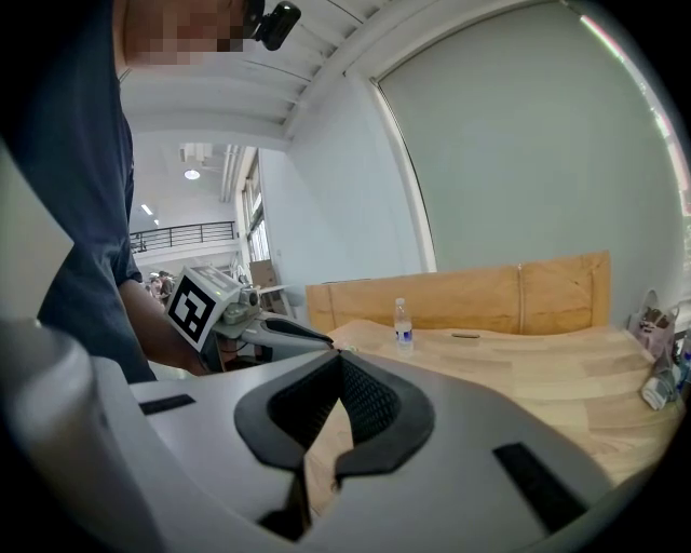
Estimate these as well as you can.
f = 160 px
The spot at pixel (x=249, y=345) is at a depth of 0.15 m.
The spot at pixel (x=241, y=172) and the spot at pixel (x=296, y=245) are 5.40 m apart.
Seen from the camera, the spot at pixel (x=296, y=245) lies at a depth of 1.94 m.
The depth of the spot at pixel (x=248, y=255) is 5.60 m.
